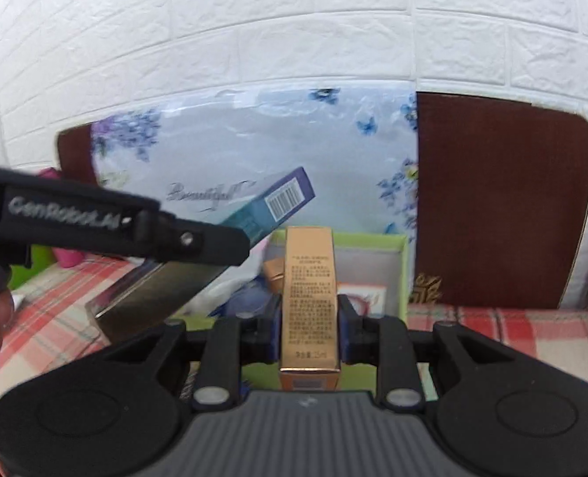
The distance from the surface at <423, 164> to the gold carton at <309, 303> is 240 mm.
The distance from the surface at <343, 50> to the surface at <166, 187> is 293 mm.
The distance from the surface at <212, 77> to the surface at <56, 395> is 395 mm.
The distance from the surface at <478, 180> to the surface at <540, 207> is 81 mm.
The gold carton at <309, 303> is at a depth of 127 mm.
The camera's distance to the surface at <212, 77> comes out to 363 mm.
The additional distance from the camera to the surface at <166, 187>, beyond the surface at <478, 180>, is 138 mm.
